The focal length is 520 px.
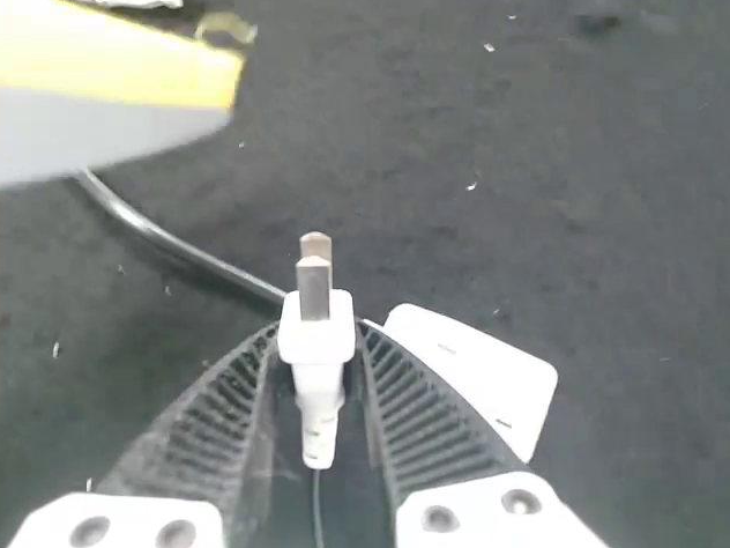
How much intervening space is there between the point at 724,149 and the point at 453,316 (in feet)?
0.435

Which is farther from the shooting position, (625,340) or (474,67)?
(474,67)

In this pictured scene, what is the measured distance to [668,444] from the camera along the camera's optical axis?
0.165 metres

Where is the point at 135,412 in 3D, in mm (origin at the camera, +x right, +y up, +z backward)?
(-65, -39, -149)

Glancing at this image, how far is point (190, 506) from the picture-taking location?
74 mm

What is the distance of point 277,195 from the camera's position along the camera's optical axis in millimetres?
175

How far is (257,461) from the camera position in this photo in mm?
91

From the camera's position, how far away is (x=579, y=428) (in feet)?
0.536

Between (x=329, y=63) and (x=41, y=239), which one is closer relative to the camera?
(x=41, y=239)

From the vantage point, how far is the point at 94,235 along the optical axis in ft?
0.537

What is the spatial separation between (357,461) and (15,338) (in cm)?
10.5

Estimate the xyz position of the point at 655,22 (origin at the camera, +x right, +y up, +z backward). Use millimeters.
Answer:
(123, 107, -223)

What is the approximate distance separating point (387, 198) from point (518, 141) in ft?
0.183

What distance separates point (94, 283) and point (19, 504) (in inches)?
2.46

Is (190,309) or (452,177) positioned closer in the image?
(190,309)

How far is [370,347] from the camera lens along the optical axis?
0.119 m

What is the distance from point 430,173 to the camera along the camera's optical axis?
185mm

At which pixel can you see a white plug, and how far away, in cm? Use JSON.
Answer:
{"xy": [314, 327], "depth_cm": 11.2}
